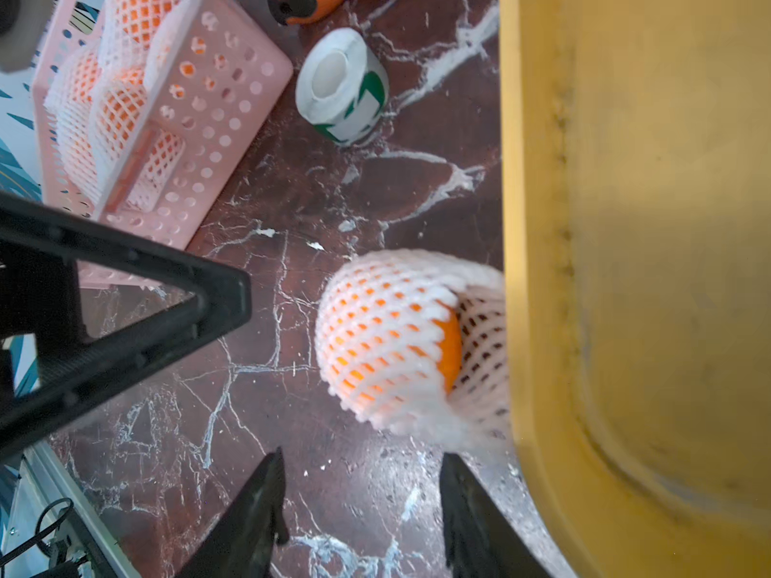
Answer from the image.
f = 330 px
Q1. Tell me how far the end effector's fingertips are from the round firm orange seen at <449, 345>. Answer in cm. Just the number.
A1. 5.1

